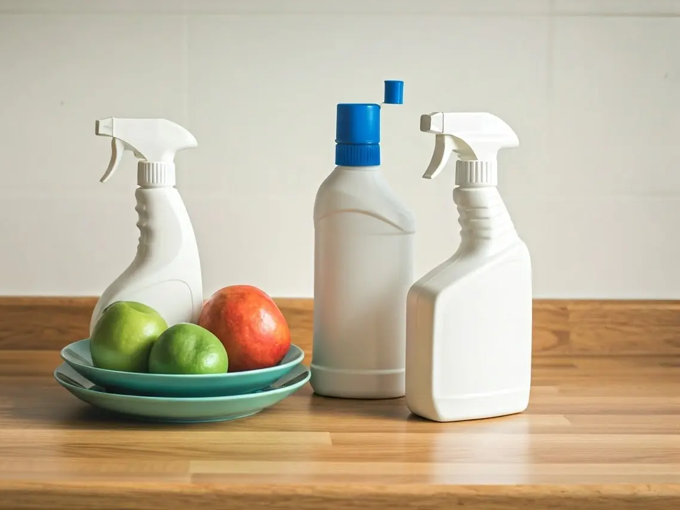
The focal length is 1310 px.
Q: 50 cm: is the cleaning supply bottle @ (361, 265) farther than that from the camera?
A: yes
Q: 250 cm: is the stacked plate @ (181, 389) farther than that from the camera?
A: no
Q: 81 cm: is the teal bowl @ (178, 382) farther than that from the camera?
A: yes
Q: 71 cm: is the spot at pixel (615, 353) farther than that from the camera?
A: yes
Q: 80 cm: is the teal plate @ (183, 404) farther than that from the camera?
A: yes
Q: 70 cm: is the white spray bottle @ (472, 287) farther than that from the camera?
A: yes
